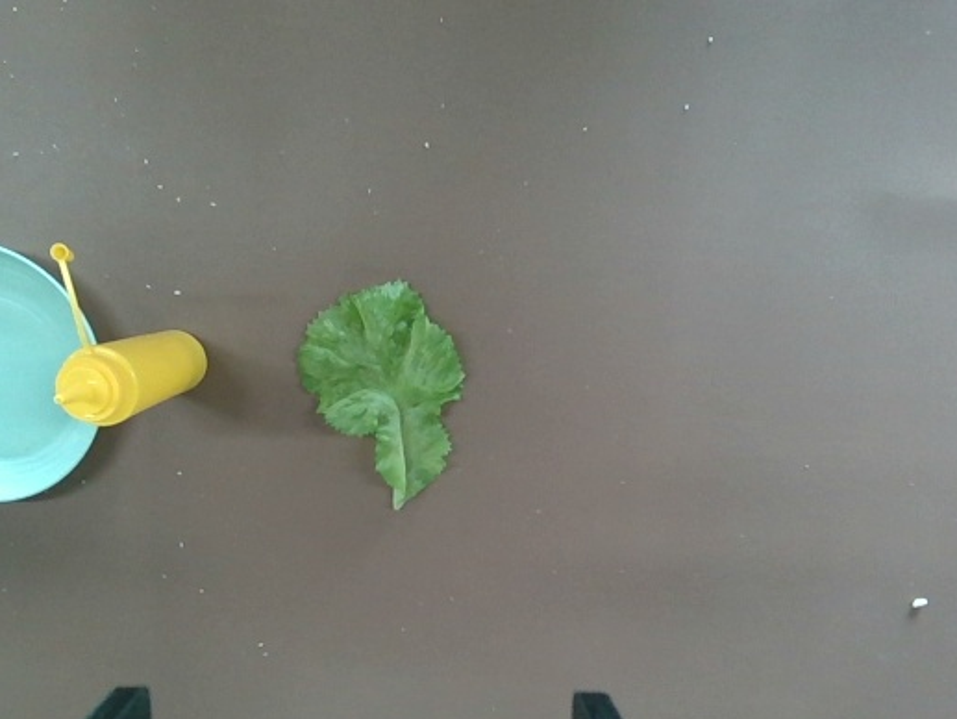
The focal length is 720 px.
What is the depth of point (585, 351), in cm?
54.4
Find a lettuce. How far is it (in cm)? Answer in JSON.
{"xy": [384, 380], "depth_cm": 54.3}
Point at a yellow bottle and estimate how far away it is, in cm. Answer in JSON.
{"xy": [128, 377], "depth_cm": 41.7}
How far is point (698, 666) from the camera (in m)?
0.60
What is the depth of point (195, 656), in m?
0.61
